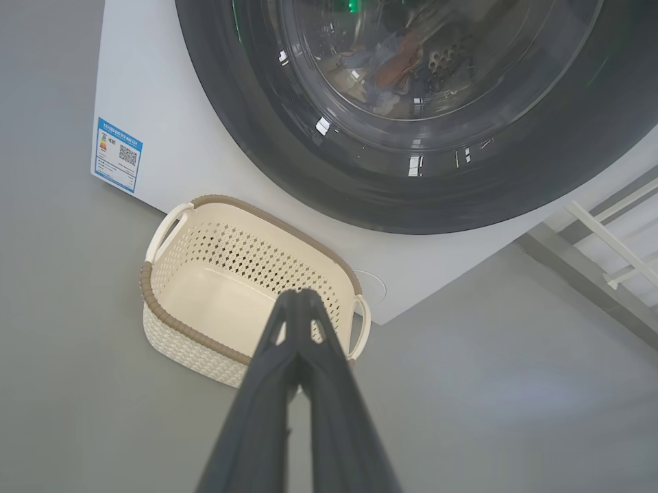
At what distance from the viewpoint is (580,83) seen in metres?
0.307

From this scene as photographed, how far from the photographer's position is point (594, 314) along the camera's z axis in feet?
4.600

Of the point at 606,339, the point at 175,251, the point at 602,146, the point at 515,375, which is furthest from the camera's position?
the point at 606,339

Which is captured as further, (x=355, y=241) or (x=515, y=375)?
(x=515, y=375)

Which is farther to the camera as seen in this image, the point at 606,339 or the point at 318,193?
the point at 606,339

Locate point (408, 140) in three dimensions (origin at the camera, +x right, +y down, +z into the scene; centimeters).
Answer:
(9.4, -12.7, 40.7)

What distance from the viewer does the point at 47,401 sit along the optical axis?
33.4 cm

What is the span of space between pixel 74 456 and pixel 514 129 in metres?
0.560

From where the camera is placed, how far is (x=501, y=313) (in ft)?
3.255

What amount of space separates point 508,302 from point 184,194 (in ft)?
3.247

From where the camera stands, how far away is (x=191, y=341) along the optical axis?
359 millimetres

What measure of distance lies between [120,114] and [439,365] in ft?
2.364

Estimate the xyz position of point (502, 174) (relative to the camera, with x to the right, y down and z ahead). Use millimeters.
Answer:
(182, -75, 362)

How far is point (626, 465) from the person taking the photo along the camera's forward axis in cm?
90.0

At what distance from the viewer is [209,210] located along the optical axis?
462 millimetres

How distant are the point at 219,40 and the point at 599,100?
1.175ft

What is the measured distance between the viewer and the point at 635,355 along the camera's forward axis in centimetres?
138.7

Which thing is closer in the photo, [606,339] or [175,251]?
[175,251]

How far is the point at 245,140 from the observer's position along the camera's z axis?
377mm

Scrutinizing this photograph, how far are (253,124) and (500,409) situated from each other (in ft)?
2.515

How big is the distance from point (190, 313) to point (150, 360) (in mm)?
83

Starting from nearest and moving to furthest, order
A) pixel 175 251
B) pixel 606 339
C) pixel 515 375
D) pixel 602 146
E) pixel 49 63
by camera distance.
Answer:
1. pixel 602 146
2. pixel 175 251
3. pixel 49 63
4. pixel 515 375
5. pixel 606 339

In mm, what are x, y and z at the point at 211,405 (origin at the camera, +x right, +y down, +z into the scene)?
(-152, 206, 427)
